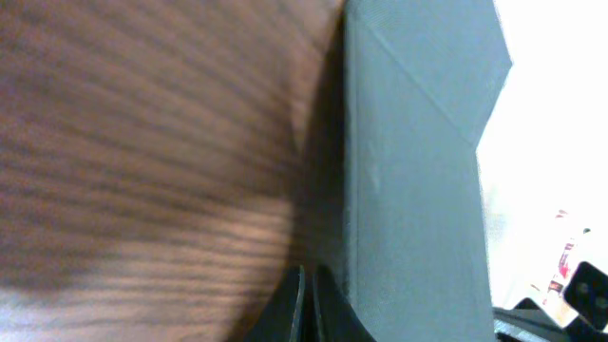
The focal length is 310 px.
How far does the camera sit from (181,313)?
106 mm

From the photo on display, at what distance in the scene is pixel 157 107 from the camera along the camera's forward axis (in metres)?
0.079

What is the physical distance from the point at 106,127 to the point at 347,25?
87mm

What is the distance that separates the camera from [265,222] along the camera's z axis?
120 mm

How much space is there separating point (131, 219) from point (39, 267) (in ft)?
0.071

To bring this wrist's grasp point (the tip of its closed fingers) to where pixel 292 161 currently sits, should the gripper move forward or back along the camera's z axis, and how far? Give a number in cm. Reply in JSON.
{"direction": "forward", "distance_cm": 2.4}

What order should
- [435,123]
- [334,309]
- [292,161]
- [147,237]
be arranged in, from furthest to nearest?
[435,123] > [292,161] > [147,237] > [334,309]

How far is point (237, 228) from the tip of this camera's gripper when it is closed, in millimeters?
32

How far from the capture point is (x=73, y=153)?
0.070 metres

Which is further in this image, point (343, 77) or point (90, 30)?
point (343, 77)

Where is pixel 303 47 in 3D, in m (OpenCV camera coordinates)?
(-0.001, -0.042, 0.105)

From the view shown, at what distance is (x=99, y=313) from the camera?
8.6cm

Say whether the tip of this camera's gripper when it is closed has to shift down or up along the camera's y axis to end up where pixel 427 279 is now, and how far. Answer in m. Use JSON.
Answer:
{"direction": "down", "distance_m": 0.024}

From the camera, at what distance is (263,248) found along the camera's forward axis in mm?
124

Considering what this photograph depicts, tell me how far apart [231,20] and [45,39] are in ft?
0.140

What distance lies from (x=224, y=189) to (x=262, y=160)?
17 mm

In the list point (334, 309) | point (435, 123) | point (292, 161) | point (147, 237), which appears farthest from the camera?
point (435, 123)

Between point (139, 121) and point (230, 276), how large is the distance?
6.7 centimetres

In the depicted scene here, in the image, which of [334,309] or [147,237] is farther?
[147,237]

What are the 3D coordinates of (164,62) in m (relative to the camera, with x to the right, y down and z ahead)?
(-0.036, -0.028, 0.077)

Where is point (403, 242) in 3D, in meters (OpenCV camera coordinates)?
(0.047, 0.034, 0.149)

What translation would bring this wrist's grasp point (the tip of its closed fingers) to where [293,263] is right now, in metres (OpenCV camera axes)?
(-0.005, 0.008, 0.045)

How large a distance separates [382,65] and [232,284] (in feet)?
0.356

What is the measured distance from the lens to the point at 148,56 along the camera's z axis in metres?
0.074

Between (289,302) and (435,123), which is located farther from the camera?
(435,123)

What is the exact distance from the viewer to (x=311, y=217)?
0.138 metres

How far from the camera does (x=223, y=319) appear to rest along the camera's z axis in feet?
0.398
